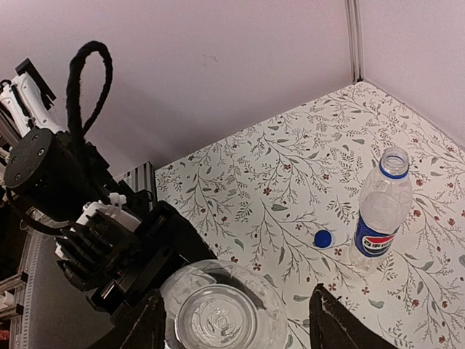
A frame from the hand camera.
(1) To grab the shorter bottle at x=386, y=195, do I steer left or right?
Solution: I'd say right.
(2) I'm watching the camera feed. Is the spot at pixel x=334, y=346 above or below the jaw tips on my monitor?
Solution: The spot at pixel x=334, y=346 appears below the jaw tips in the photo.
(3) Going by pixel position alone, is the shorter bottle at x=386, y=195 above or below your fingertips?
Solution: In the picture, the shorter bottle at x=386, y=195 is above the fingertips.
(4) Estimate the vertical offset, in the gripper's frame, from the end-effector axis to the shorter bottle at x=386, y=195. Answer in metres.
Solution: Shift 0.022m down.
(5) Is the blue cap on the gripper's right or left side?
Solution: Right, I think.
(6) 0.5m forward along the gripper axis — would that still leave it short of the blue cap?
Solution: No
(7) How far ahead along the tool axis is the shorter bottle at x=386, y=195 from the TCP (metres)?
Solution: 0.117m from the fingertips.
